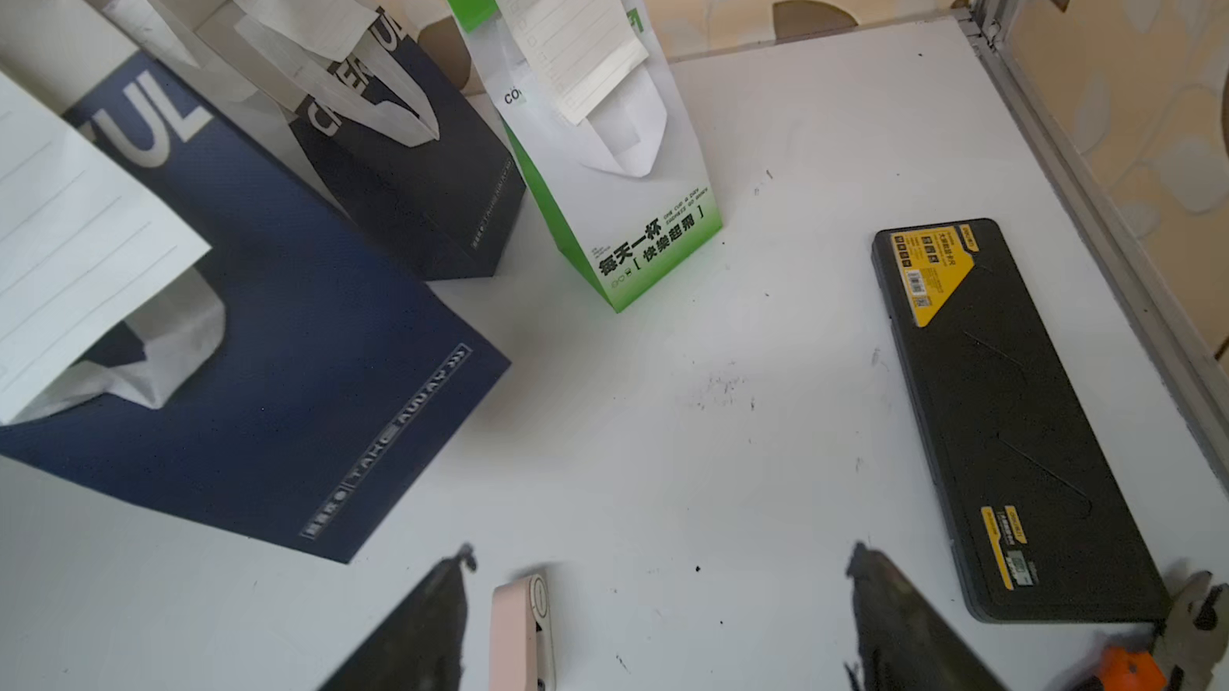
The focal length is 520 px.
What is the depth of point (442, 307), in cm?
24.0
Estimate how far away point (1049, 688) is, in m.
0.268
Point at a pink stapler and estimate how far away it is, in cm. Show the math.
Location: (521, 658)
Opposite edges: (490, 645), (551, 645)
Span in the image = 551 − 490 = 61 px
True span ≈ 3.7 cm
Depth = focal length × true span ÷ span in the image = 520 × 3.7 ÷ 61 = 31.5 cm
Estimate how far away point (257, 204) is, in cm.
18.4
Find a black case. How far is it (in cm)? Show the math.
Location: (1024, 480)
Opposite edges: (926, 451), (1081, 409)
Span in the image = √((1081 − 926)² + (451 − 409)²) = 161 px
True span ≈ 9.4 cm
Depth = focal length × true span ÷ span in the image = 520 × 9.4 ÷ 161 = 30.4 cm
